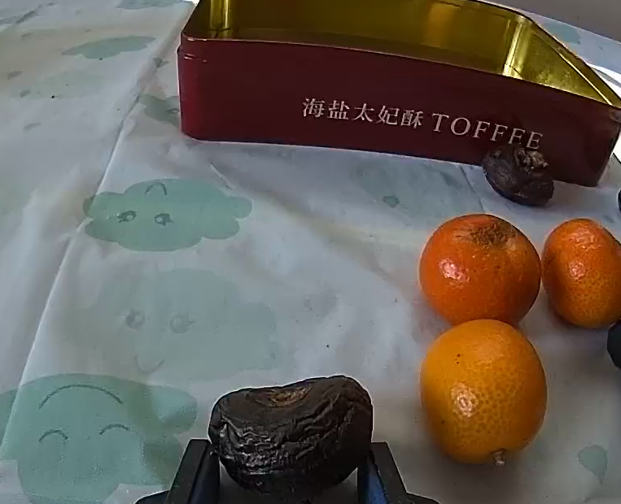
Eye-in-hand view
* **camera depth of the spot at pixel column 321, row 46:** 207 millimeters
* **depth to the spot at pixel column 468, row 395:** 115 millimeters
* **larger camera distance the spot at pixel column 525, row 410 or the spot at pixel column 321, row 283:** the spot at pixel column 321, row 283
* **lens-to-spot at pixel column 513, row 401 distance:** 113 millimeters
